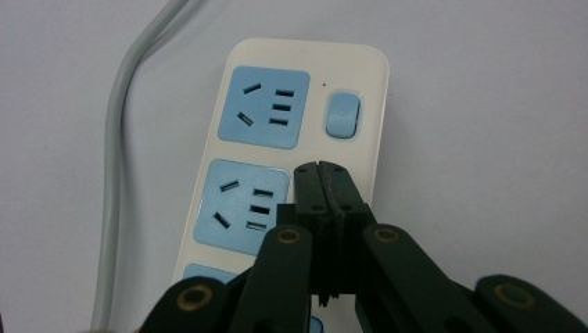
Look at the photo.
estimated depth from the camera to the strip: 12.5 cm.
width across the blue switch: 1.2 cm.
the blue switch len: 1.9 cm.
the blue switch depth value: 11.6 cm.
